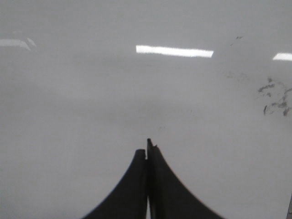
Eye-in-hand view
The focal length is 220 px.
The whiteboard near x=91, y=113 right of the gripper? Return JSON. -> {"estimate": false}
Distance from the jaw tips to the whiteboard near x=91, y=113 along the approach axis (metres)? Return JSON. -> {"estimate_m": 0.235}
